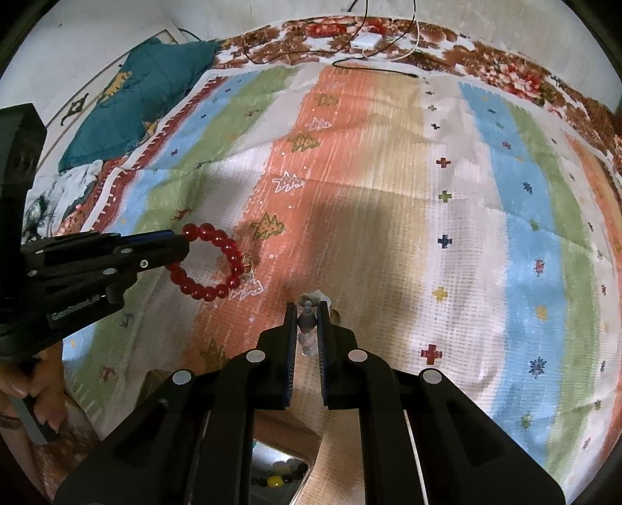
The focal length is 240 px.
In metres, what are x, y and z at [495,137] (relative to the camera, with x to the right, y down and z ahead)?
(0.319, -0.201, 0.280)

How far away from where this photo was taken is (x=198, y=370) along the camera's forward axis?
201 mm

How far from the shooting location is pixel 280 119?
355mm

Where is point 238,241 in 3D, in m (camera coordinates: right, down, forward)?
(-0.081, -0.015, 0.262)

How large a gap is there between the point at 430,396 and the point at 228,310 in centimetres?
20.6

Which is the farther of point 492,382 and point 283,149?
point 283,149

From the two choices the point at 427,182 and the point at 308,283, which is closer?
the point at 308,283

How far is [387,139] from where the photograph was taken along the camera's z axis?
29.3cm

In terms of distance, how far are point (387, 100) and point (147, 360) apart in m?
0.53

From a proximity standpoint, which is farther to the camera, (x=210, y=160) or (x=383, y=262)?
(x=210, y=160)

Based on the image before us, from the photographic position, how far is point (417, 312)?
199 mm

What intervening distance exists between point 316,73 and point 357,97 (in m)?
0.15

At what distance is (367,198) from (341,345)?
8.05 inches

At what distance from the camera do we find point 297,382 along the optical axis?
0.19 m

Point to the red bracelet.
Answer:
(224, 249)

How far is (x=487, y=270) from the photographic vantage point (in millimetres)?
195

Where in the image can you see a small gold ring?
(249, 264)

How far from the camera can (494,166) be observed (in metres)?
0.24

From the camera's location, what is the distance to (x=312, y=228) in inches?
9.94
